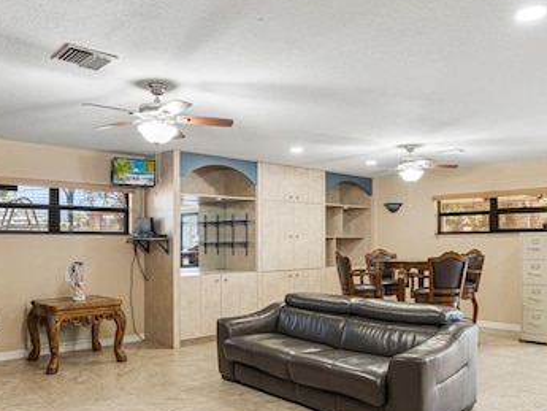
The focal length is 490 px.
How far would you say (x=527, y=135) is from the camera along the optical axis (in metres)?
5.26

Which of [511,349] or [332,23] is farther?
[511,349]

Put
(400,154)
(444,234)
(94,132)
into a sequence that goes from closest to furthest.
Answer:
(94,132) < (400,154) < (444,234)

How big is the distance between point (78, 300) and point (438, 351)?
3.89m

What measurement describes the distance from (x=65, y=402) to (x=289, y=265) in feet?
12.7

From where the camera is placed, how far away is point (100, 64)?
10.4 feet

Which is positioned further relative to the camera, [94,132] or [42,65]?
[94,132]

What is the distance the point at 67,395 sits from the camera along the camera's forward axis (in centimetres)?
420

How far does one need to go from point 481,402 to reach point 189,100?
3.41 meters

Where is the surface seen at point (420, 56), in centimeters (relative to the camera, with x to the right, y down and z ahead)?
(92, -92, 307)

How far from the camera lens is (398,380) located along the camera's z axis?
3.09 metres

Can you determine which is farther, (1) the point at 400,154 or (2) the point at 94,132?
(1) the point at 400,154

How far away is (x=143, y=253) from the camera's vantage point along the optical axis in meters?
6.57

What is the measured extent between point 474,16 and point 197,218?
589 centimetres

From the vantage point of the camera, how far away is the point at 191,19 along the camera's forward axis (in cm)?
260

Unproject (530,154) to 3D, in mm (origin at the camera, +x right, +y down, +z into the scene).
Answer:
(3432, -668, 6463)

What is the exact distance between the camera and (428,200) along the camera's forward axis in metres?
7.96

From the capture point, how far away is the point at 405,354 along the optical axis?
319 cm

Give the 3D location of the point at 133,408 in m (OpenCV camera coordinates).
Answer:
(-1.10, 1.61, 3.85)

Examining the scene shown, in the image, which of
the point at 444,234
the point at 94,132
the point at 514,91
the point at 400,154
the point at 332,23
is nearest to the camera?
the point at 332,23

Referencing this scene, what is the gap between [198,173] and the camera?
23.6 feet

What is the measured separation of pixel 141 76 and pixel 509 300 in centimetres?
601

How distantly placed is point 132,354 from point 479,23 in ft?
16.2
